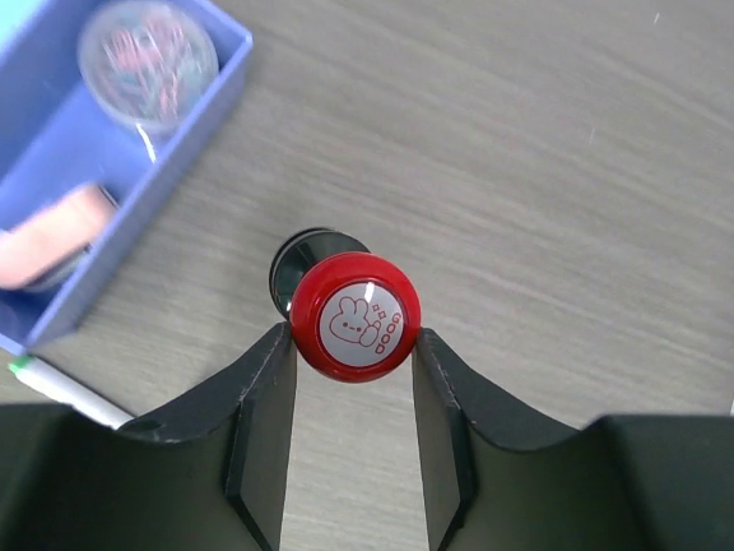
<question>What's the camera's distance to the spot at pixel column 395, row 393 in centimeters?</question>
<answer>About 30.9 cm.</answer>
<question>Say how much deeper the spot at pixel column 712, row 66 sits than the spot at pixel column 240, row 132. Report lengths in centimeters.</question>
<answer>About 8.8 cm.</answer>
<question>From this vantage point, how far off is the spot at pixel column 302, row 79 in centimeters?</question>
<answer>About 30.2 cm.</answer>
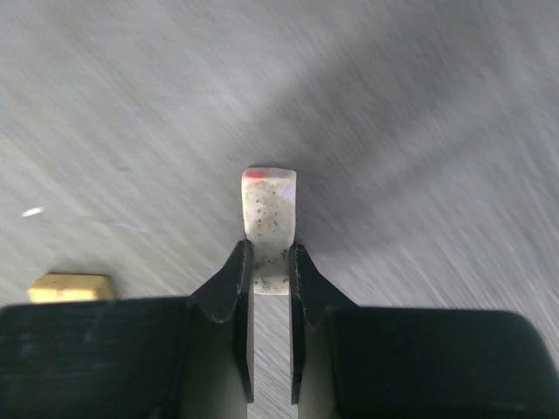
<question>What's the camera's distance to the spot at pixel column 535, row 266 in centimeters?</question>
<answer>About 15.1 cm.</answer>
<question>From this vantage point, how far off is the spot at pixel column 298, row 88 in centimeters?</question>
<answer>About 12.2 cm.</answer>
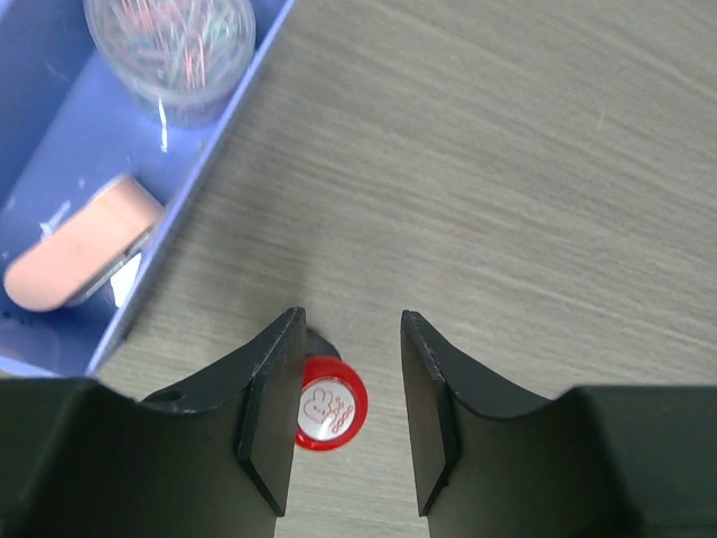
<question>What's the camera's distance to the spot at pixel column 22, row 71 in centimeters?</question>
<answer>About 17.8 cm.</answer>
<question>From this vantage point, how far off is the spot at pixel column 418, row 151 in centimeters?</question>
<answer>About 25.5 cm.</answer>
